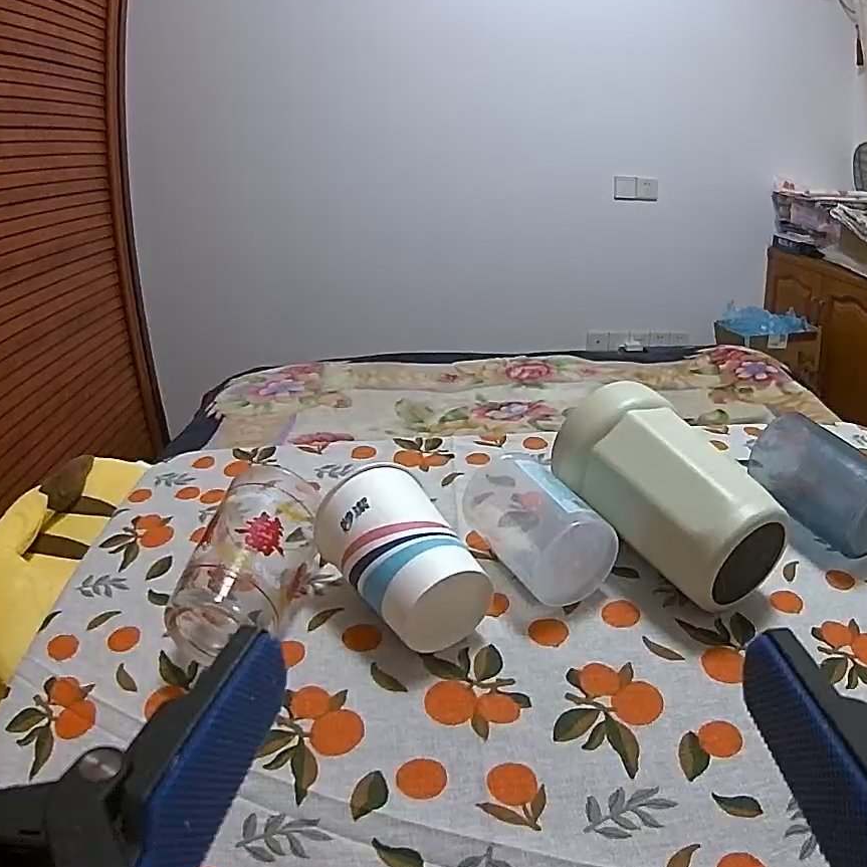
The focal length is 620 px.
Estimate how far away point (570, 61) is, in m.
1.831
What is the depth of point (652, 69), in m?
1.869
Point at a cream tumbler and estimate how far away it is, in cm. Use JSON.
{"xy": [673, 491], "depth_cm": 31.1}
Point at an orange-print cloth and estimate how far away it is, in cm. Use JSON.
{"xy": [522, 803], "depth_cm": 21.5}
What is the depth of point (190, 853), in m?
0.067
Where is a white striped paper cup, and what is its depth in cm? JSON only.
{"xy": [402, 557], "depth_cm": 27.7}
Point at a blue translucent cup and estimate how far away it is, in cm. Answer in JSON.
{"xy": [829, 481], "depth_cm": 35.6}
